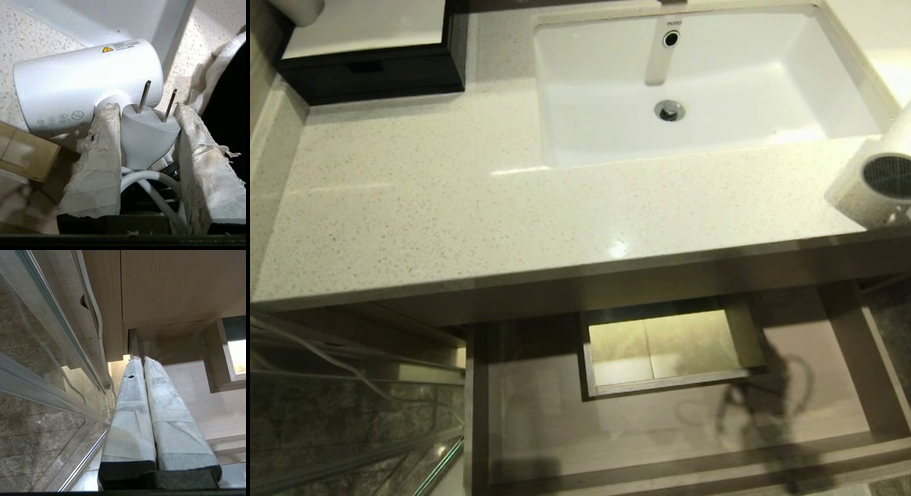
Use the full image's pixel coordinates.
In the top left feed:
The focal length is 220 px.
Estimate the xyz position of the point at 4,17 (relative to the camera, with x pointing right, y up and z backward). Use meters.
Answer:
(-0.143, 0.127, -0.266)

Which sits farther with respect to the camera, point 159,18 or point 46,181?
point 46,181

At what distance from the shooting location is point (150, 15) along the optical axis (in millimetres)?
497

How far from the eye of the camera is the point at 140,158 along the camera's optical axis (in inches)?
4.71

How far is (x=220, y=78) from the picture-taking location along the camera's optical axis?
0.998 ft

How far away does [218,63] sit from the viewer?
0.328 meters

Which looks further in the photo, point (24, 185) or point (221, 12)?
point (24, 185)

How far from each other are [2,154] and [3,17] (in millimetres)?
617

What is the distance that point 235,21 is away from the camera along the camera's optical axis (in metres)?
0.415

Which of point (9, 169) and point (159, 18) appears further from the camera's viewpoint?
point (9, 169)

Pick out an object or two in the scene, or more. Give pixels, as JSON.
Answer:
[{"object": "white plug", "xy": [147, 136]}, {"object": "bundled cord", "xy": [149, 184]}]

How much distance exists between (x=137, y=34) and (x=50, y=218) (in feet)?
2.263

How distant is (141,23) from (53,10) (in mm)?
188

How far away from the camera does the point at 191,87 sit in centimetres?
35.7

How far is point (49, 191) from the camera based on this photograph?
0.802 m

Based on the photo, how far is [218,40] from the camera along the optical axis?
1.288 ft

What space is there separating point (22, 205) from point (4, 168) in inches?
5.69

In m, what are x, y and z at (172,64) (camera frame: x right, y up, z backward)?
(0.081, 0.094, -0.352)
